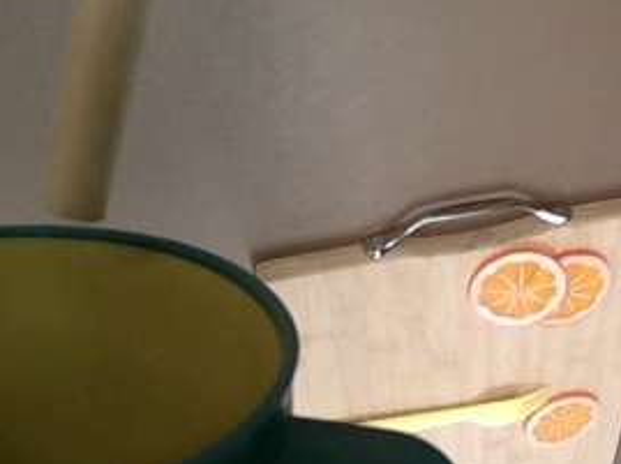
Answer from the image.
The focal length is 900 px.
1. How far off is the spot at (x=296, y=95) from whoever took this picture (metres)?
approximately 0.435 m
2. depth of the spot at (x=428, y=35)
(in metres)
approximately 0.424 m
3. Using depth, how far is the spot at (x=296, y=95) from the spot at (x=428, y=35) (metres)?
approximately 0.067 m
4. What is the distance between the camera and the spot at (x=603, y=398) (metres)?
approximately 0.606 m
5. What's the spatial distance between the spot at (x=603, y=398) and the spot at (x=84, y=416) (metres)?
approximately 0.522 m
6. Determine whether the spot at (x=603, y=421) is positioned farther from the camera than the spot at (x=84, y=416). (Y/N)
Y
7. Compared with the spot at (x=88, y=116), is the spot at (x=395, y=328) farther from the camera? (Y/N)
Y
